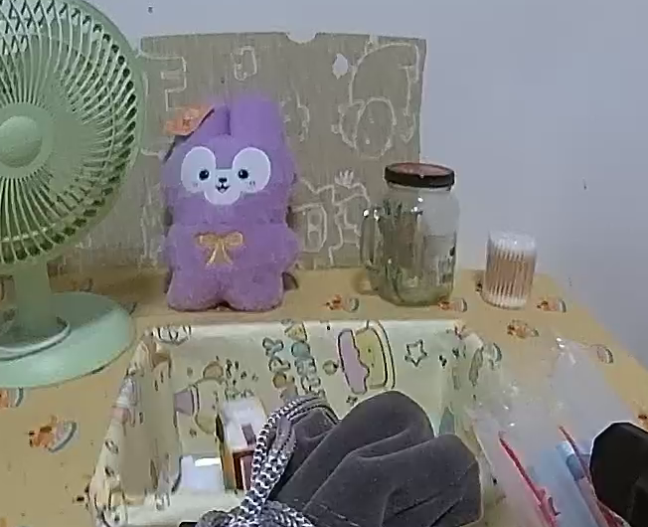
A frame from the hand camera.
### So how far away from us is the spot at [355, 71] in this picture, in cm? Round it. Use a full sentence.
Seen from the camera, the spot at [355, 71] lies at a depth of 67 centimetres.

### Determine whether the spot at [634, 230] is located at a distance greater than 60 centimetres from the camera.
Yep.

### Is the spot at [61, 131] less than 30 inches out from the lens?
Yep.

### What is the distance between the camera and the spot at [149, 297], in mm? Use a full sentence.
From where the picture was taken, the spot at [149, 297] is about 644 millimetres away.

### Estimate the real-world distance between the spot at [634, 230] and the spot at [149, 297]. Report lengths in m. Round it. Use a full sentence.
A straight line from the spot at [634, 230] to the spot at [149, 297] would be 0.64 metres long.

